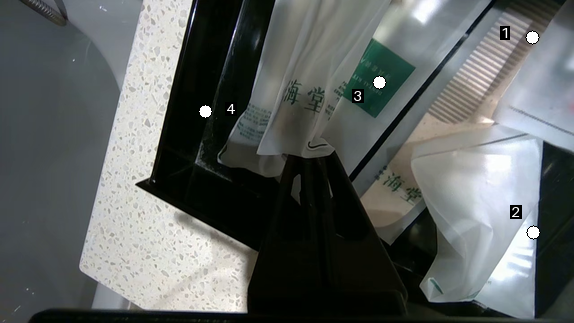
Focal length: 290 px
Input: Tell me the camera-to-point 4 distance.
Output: 17.1 cm.
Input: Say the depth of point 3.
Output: 13.4 cm.
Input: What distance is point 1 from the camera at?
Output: 12.1 cm.
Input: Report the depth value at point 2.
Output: 13.7 cm.
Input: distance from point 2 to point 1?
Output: 8.8 cm.
